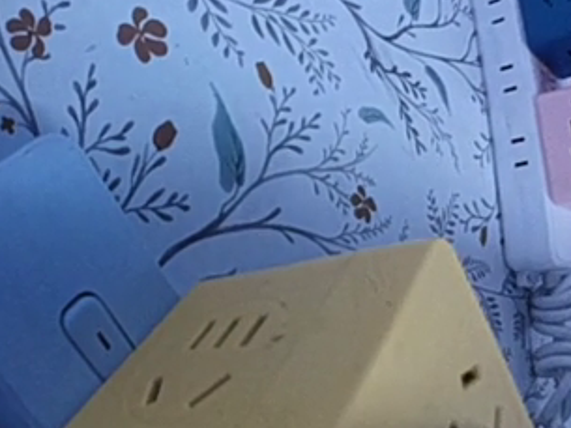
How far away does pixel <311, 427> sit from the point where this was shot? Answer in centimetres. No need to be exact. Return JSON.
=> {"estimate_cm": 7}
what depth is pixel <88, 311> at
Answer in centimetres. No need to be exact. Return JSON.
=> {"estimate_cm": 12}
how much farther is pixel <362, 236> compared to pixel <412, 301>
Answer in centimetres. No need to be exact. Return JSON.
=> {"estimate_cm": 14}
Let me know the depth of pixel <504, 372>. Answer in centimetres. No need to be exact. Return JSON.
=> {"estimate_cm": 11}
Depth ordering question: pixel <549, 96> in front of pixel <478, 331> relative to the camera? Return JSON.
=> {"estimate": false}
